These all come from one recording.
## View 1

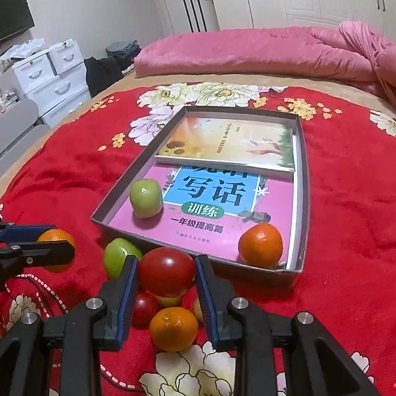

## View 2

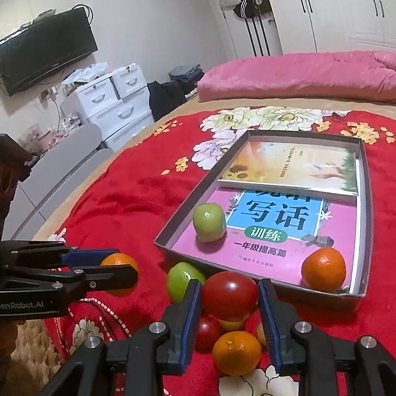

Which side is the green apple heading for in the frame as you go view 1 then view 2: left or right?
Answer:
right
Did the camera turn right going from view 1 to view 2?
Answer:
no
